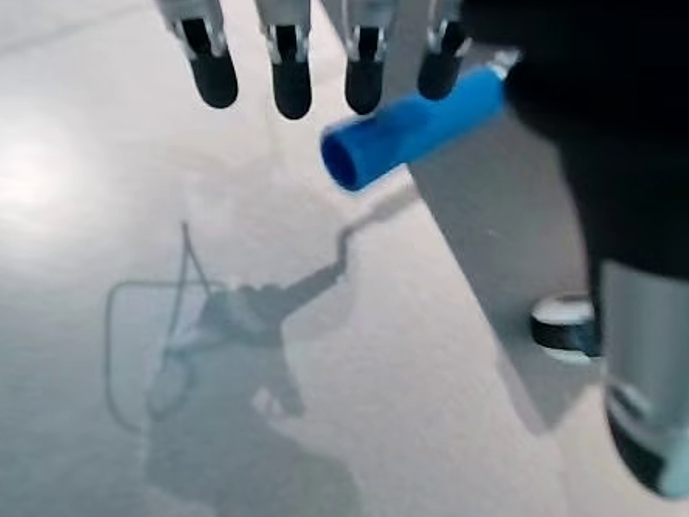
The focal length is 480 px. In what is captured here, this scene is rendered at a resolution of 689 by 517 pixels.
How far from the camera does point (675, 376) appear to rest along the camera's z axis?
119mm

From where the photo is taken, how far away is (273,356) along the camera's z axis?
0.468m

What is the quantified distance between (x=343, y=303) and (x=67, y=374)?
25.4 cm

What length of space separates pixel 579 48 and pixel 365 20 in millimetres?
107

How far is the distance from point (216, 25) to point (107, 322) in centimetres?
35.6

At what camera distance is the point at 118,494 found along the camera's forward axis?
410mm

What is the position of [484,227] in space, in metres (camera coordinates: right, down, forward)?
(0.167, -0.037, 0.579)

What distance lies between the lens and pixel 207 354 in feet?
1.466

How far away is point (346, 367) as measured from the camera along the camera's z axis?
1.616ft

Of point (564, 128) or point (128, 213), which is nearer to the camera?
point (564, 128)

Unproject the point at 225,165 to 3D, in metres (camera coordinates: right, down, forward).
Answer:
(-0.116, -0.091, 0.479)

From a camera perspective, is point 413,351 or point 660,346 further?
point 413,351

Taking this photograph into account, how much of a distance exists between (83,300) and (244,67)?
272 mm

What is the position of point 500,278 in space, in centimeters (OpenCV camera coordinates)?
(18.6, 2.4, 57.7)

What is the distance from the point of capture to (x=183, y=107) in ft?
1.550

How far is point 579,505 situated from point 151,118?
25.00 inches

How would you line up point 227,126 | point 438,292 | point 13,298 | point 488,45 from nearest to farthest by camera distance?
point 488,45 → point 13,298 → point 227,126 → point 438,292

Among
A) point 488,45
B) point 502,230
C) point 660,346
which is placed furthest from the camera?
point 502,230

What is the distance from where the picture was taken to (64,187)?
426mm

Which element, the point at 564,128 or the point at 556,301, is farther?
the point at 556,301

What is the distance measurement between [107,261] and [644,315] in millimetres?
421

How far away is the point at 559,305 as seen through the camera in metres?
0.540

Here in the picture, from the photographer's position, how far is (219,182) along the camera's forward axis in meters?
0.474
